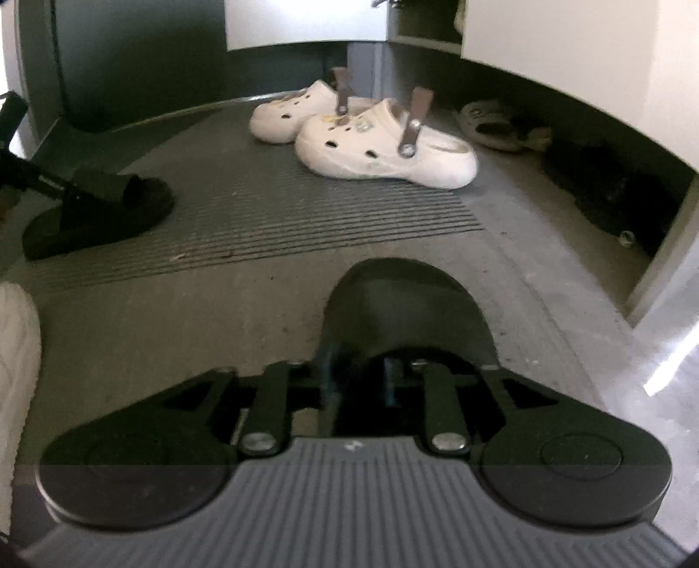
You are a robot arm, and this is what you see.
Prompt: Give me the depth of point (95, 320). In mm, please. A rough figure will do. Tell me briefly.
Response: The depth is 239 mm.

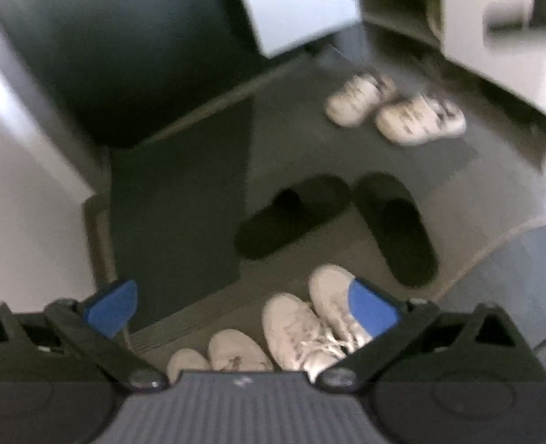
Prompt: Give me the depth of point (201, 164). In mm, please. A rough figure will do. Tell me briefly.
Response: The depth is 936 mm.

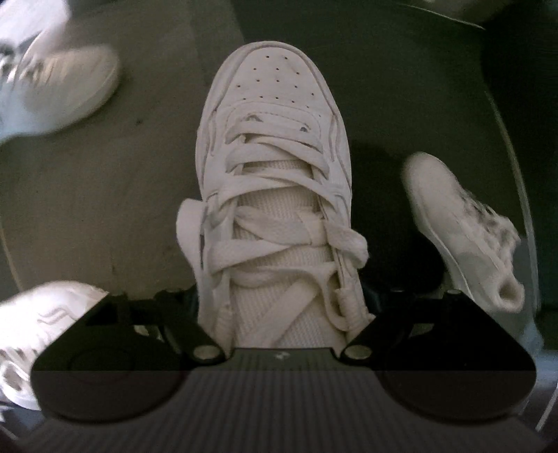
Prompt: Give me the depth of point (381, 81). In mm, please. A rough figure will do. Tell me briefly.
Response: The depth is 341 mm.

